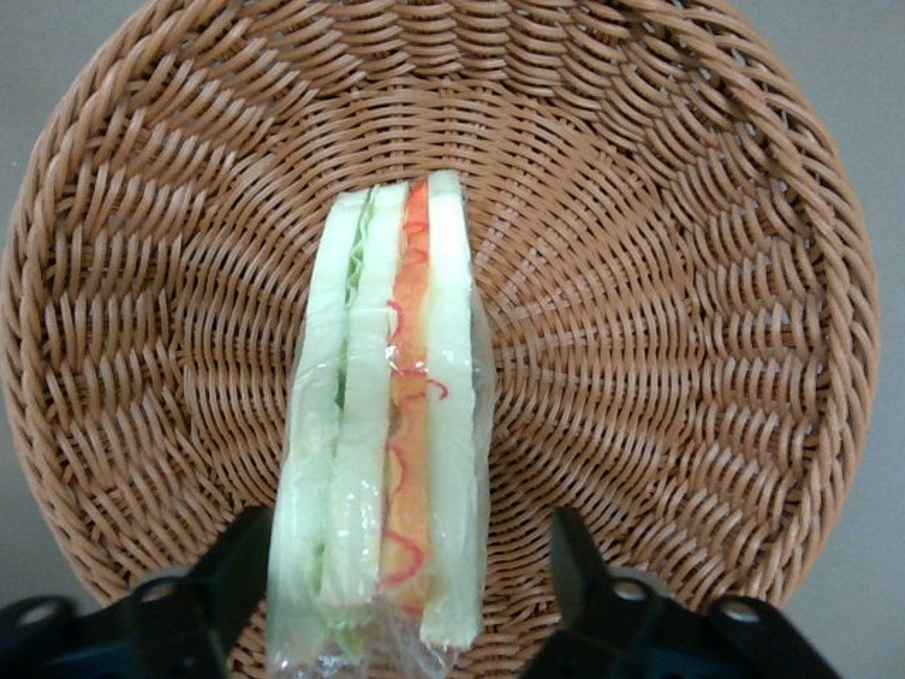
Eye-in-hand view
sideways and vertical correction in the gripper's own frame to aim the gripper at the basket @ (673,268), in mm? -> 97 millimeters right / 74 millimeters up
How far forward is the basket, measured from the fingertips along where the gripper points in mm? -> 63 millimeters
